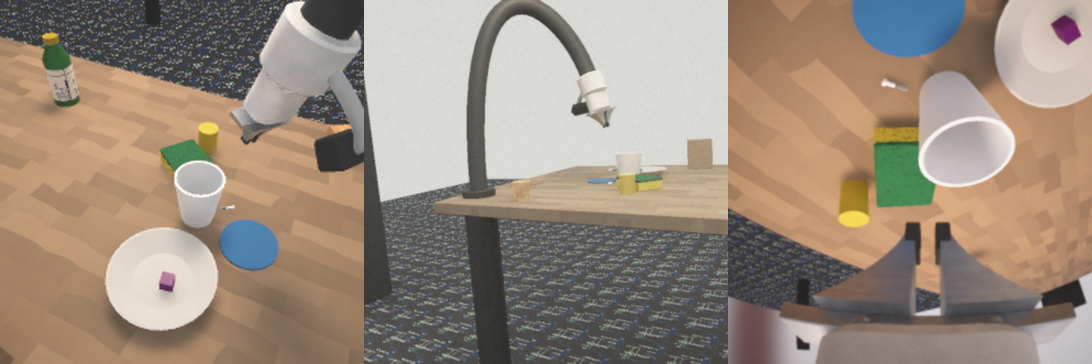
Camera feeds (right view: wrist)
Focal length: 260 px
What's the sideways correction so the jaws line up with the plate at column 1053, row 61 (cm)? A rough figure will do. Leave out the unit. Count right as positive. +12
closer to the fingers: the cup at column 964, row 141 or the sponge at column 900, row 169 cup
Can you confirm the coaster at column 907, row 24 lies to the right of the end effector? Nope.
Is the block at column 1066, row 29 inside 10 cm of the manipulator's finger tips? Nope.
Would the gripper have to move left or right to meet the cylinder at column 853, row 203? left
